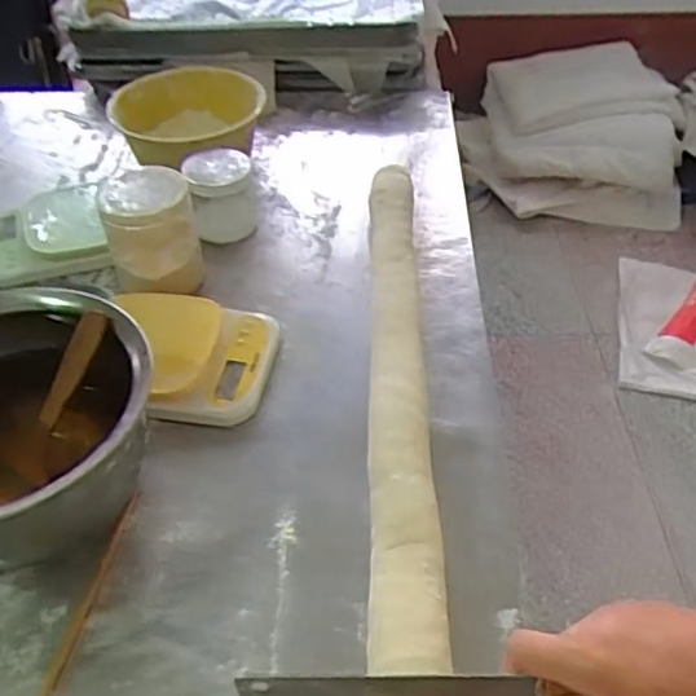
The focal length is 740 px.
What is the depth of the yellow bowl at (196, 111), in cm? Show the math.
Opposite edges: (113, 124), (265, 91)
True size ≈ 21.4 cm
Size in pixels = √((265 − 113)² + (124 − 91)²) = 156 px
Depth = focal length × true size / size in pixels = 740 × 21.4 / 156 = 101.5 cm
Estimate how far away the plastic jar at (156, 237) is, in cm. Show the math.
Opposite edges: (150, 165), (150, 292)
True size ≈ 14.4 cm
Size in pixels = 292 − 165 = 127 px
Depth = focal length × true size / size in pixels = 740 × 14.4 / 127 = 83.9 cm
